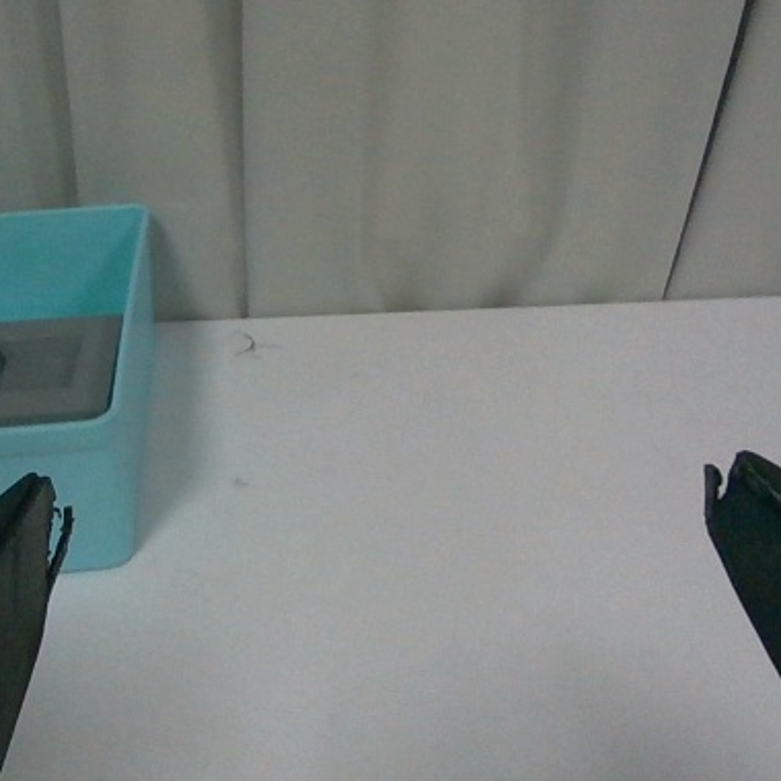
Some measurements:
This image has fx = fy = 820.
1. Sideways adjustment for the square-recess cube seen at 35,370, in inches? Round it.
Left 6 in.
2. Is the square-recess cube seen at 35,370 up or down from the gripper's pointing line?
Down.
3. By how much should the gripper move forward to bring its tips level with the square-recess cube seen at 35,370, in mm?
Around 291 mm.
